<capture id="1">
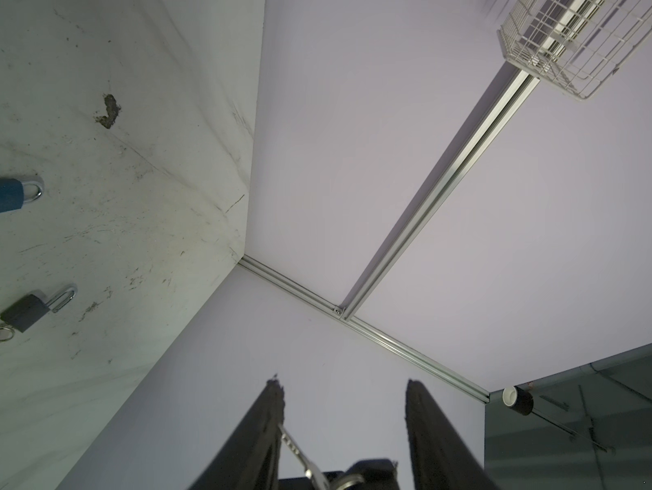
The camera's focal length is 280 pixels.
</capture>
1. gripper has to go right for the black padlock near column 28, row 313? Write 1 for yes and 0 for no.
0
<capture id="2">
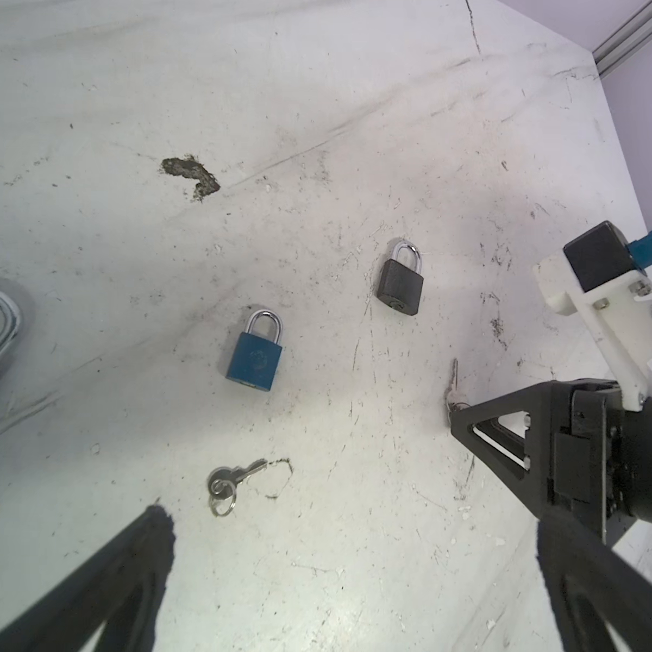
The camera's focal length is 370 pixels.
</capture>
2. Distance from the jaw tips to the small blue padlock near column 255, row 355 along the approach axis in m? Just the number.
0.112
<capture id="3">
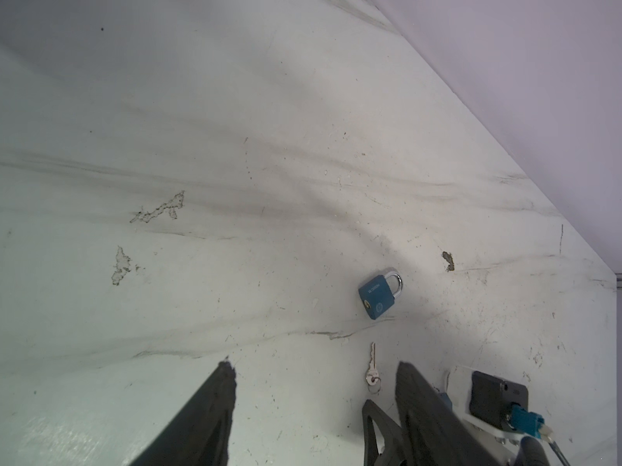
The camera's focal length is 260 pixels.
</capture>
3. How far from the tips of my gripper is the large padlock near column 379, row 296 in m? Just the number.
0.227
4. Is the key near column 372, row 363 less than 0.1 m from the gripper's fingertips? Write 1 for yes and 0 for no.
0
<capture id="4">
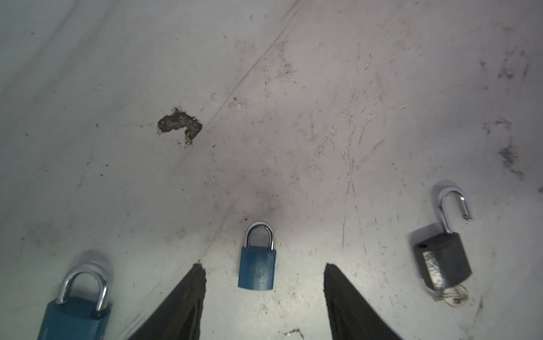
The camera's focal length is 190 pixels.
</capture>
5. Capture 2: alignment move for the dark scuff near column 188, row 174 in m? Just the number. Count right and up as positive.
[-0.098, 0.062]
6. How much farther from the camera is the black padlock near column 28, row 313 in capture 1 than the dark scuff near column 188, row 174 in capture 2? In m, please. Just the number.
0.062
